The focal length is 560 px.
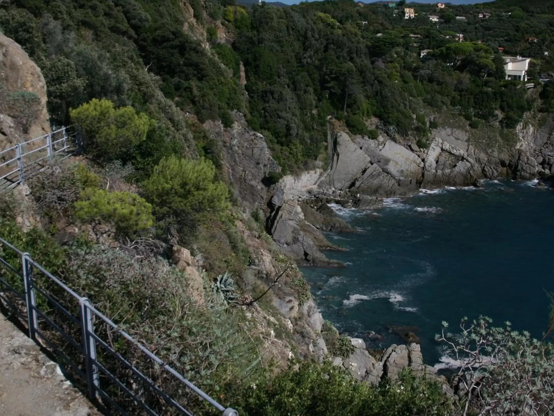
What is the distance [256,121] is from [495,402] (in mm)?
40470

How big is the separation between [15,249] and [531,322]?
24712 millimetres

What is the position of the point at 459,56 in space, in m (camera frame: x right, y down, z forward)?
(21.70, -17.94, 64.69)

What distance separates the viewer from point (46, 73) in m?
19.8

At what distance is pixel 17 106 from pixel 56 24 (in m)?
12.1

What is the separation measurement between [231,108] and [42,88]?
26.1m

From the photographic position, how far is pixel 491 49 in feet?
224

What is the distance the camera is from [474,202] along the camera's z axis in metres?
44.0

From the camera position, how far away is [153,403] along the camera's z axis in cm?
546

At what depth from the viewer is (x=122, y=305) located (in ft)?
21.3

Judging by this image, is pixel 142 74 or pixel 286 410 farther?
pixel 142 74

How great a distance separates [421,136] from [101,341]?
49182mm

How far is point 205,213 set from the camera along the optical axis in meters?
16.5

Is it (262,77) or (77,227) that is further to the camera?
(262,77)

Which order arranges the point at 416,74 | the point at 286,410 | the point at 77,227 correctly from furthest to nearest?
the point at 416,74
the point at 77,227
the point at 286,410

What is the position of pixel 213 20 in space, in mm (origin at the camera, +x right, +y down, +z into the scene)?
(-5935, -17640, 52757)

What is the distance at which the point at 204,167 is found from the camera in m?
16.6

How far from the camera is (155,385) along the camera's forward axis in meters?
4.81

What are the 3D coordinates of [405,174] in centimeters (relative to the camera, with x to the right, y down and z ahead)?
(1126, -293, 4798)

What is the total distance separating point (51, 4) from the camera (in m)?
30.7

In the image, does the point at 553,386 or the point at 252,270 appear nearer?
the point at 553,386

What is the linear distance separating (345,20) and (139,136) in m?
64.9

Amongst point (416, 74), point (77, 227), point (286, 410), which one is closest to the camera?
point (286, 410)
